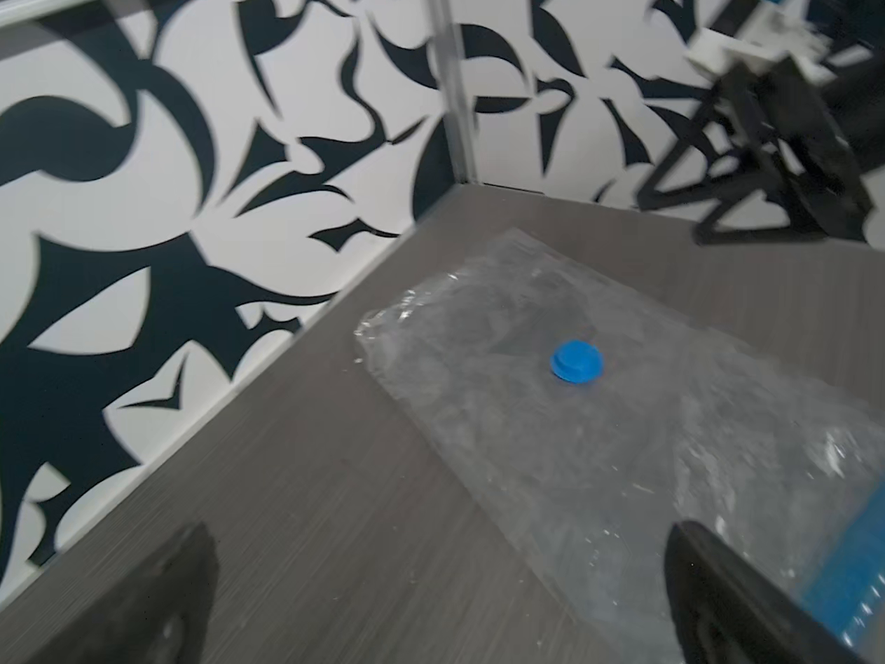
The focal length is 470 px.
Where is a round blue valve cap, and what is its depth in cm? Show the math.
Pixel: (576, 362)
Endpoints: (554, 352), (601, 371)
Size in the image = sqrt((601 - 554)**2 + (371 - 352)**2) = 51 px
True size ~ 5.0 cm
Depth = focal length * true size / size in the image = 470 * 5.0 / 51 = 46.1 cm
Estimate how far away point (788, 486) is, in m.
0.36
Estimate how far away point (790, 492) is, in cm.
35.9
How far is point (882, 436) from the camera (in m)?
0.37
